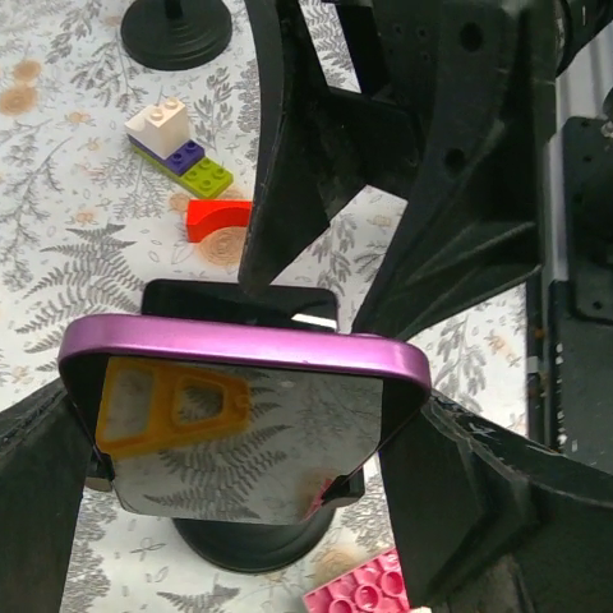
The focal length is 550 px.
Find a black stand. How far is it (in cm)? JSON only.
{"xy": [175, 31], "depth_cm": 53.9}
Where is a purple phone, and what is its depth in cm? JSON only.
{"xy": [235, 414], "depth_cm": 11.4}
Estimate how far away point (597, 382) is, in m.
0.380
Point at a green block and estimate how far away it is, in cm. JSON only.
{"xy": [206, 179], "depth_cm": 45.7}
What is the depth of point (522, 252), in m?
0.191
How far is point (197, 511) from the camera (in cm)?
17.2
